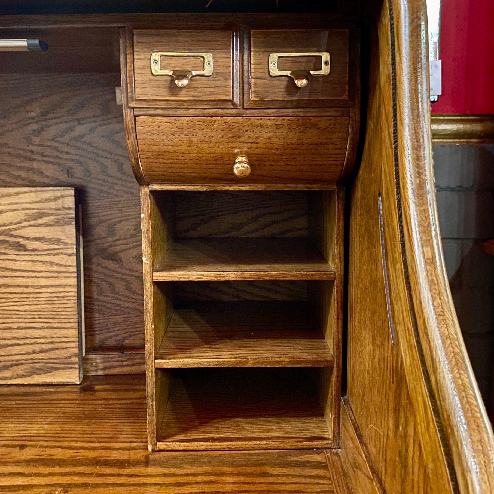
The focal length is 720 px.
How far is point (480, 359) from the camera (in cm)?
104.3
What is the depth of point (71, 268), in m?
1.086
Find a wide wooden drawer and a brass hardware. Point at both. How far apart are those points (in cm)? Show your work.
Wide wooden drawer: pixel (242, 139), depth ≈ 86.1 cm
Brass hardware: pixel (181, 74), depth ≈ 83.4 cm
Gap in the image plane ≈ 9.9 cm
Depth gap = 86.1 - 83.4 = 2.7 cm
Straight-line distance = √(gap in the image plane² + depth gap²) = √(9.9² + 2.7²) = 10.3 cm
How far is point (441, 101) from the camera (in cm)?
98.8
